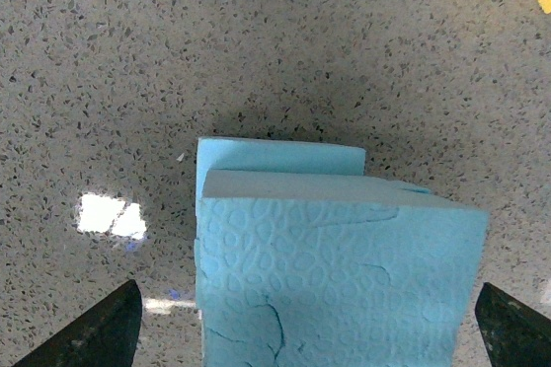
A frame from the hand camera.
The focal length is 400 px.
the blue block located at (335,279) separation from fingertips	0.02 meters.
